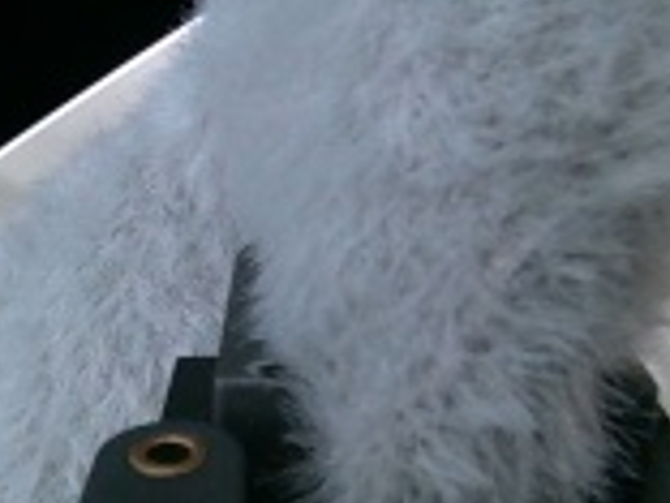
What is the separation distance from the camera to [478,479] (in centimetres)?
7.3

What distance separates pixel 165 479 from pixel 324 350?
1.8 cm

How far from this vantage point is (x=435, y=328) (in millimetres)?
74

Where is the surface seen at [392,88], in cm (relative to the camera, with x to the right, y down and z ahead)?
(0.5, -1.4, 8.2)

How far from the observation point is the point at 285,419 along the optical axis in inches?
3.19

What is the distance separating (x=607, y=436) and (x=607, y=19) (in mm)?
33

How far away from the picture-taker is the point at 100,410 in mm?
117

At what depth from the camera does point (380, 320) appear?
0.252 feet

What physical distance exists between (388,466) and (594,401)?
17 mm

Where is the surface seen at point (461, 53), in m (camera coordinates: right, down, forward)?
(0.010, -0.016, 0.078)

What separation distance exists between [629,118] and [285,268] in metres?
0.033

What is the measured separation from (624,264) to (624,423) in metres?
0.014

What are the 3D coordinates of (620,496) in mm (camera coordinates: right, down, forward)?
(23, 20, 76)

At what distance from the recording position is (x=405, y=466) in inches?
2.89

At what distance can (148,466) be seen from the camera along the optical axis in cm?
7.3

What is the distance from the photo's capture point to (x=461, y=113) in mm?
77

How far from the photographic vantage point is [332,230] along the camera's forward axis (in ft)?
0.273
